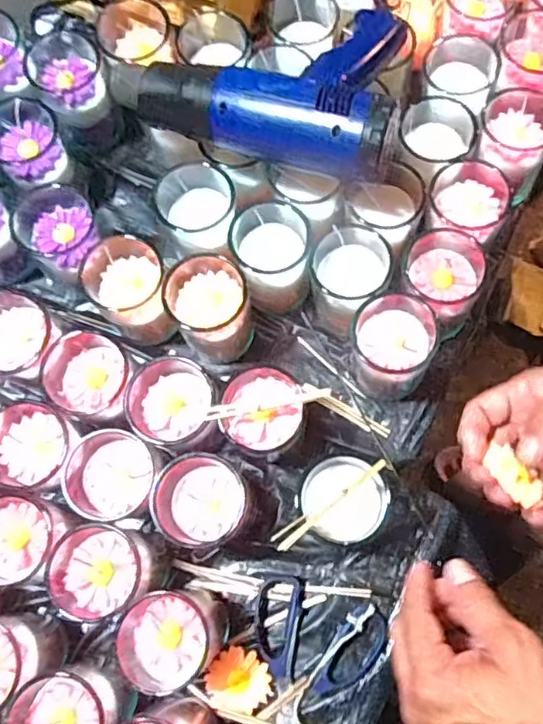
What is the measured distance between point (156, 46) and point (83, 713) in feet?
1.970

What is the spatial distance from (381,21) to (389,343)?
293 mm

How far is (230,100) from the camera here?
500 mm

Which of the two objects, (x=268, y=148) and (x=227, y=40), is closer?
(x=268, y=148)

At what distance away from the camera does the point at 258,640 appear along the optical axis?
0.503 meters

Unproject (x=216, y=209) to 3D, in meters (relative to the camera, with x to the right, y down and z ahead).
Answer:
(-0.052, -0.152, 0.612)

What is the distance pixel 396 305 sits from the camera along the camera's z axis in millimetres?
515

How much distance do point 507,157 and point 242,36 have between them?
0.943 feet

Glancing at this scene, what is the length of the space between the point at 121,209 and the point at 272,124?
22.1 centimetres

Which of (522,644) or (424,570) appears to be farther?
(424,570)

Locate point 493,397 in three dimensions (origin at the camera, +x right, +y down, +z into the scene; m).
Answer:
(0.155, 0.025, 0.403)

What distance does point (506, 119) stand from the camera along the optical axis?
0.567 metres

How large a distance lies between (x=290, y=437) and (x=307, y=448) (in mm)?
74

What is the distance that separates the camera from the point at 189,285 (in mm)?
540

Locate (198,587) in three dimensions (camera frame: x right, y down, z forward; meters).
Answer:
(-0.063, 0.199, 0.522)

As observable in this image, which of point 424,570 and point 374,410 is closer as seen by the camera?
point 424,570

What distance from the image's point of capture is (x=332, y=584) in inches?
20.23

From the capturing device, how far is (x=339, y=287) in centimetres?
55.3

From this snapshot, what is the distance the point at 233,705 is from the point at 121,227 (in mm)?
468

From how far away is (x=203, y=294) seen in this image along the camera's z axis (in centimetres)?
53.8

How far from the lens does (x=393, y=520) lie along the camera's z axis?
0.526m

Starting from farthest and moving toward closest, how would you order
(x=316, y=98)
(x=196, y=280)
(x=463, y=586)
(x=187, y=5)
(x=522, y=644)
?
(x=187, y=5), (x=196, y=280), (x=316, y=98), (x=463, y=586), (x=522, y=644)

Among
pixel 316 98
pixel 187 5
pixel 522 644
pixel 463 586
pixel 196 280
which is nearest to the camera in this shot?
pixel 522 644
